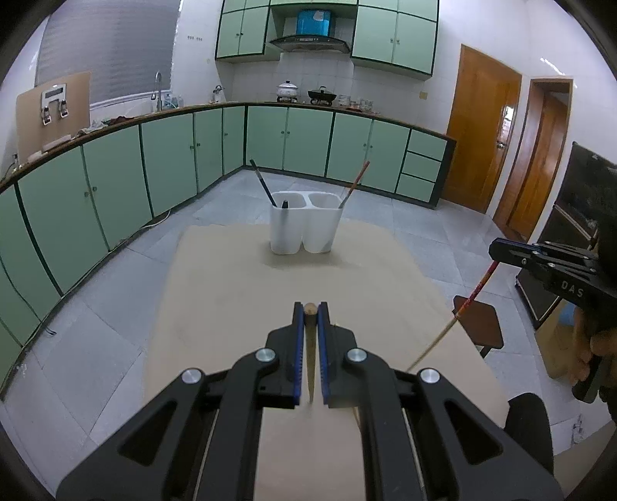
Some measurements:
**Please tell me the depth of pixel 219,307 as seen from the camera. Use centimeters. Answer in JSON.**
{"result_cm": 39.3}

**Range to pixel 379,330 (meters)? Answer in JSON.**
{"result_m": 0.393}

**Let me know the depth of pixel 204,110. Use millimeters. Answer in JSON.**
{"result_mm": 1542}

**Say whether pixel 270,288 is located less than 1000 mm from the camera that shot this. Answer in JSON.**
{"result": true}

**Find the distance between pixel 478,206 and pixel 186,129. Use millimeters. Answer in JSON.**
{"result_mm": 3381}

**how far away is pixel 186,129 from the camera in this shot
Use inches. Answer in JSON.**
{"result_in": 56.4}

